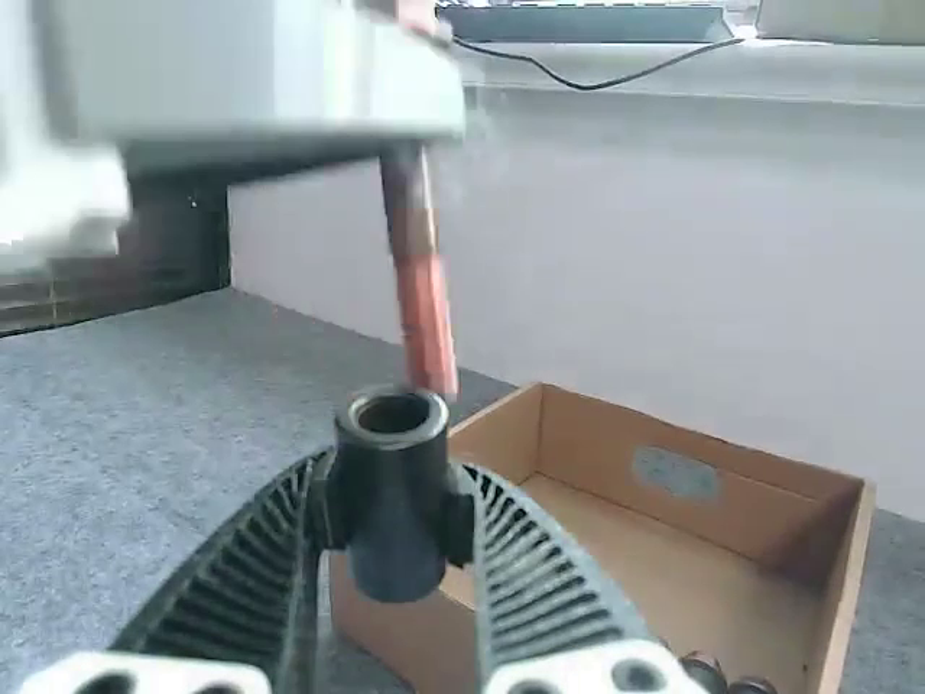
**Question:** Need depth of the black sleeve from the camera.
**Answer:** 11 cm

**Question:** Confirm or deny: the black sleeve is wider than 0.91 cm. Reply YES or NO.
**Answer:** YES

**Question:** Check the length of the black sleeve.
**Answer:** 4 cm

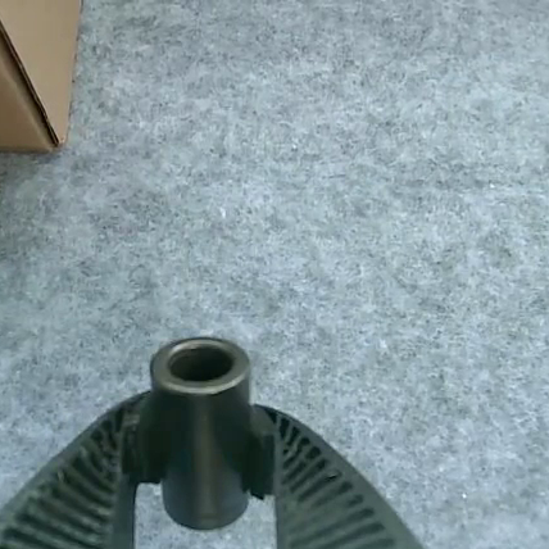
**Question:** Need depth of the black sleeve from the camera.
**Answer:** 10 cm

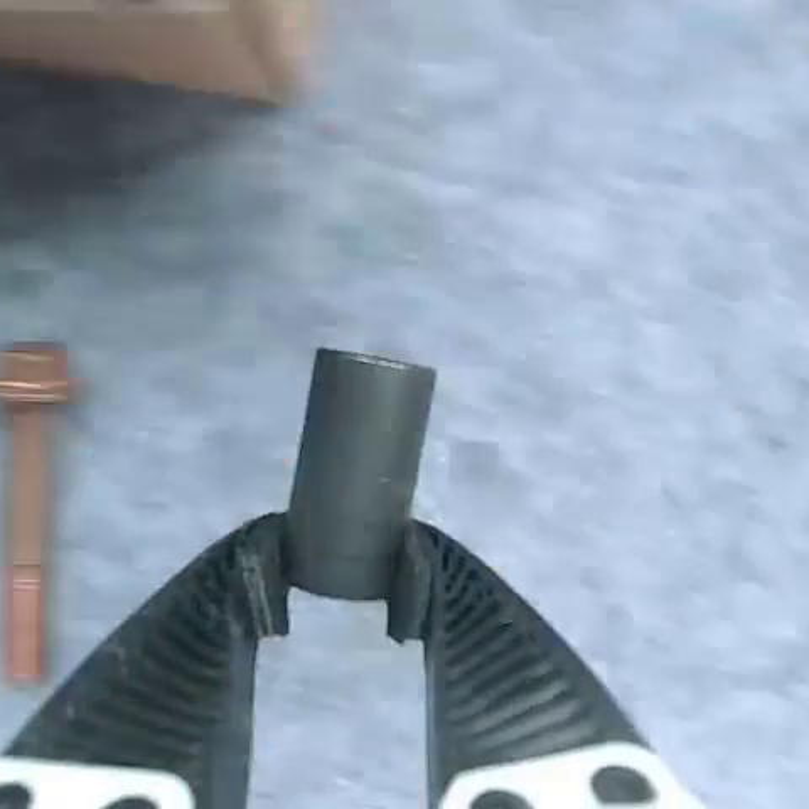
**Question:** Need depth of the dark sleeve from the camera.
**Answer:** 11 cm

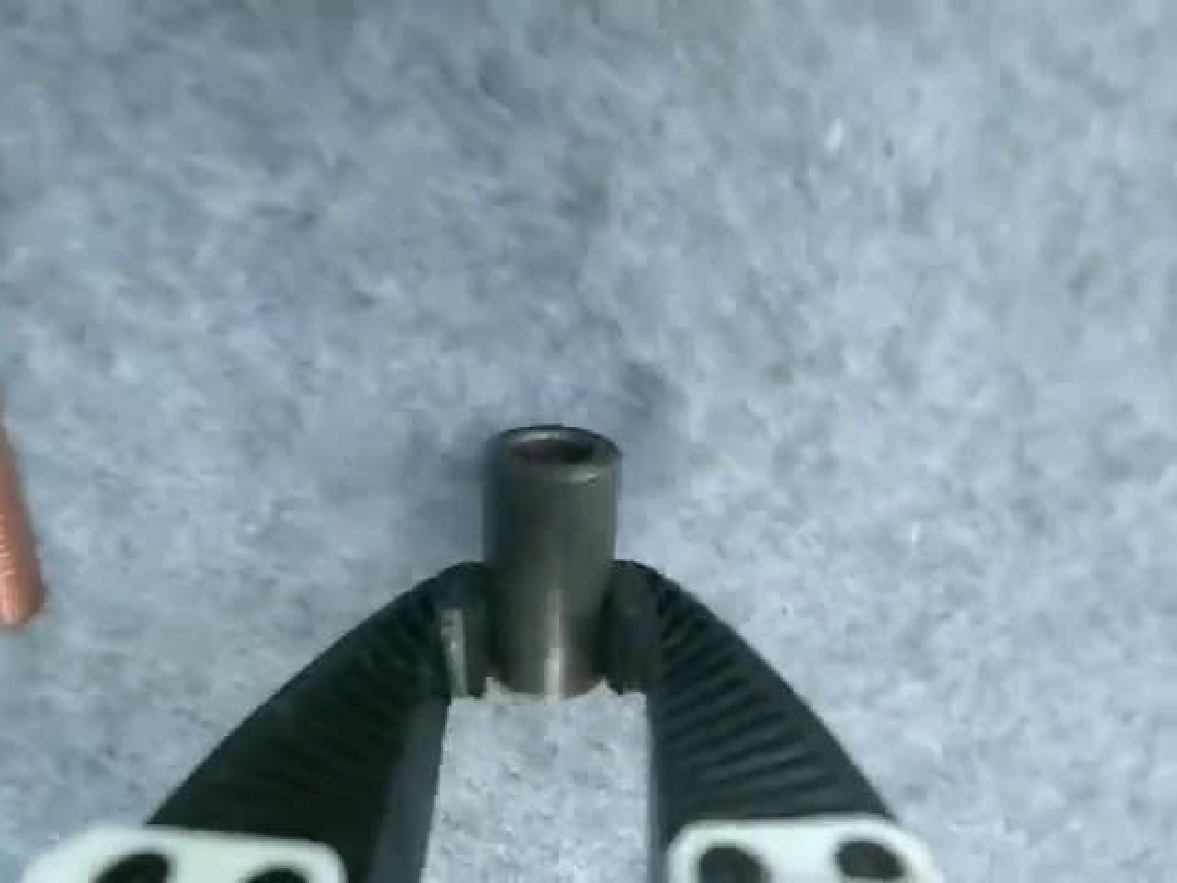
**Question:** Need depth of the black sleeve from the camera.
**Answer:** 10 cm

